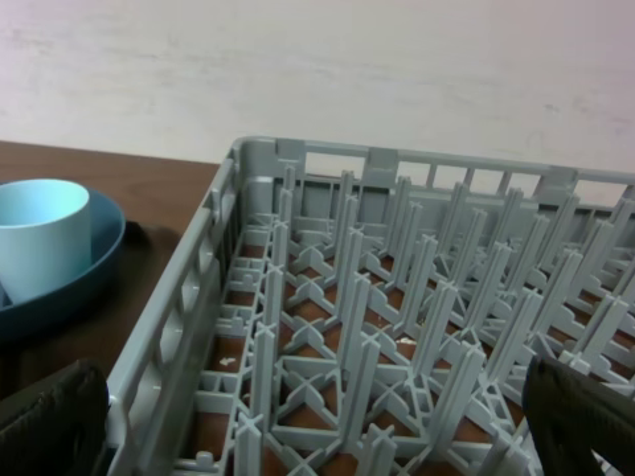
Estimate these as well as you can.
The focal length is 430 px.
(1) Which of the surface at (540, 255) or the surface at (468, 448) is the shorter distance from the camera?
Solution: That's the surface at (468, 448).
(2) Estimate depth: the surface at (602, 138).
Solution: Its depth is about 56.4 centimetres.
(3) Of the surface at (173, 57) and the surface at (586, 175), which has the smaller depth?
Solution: Pretty sure it's the surface at (586, 175).
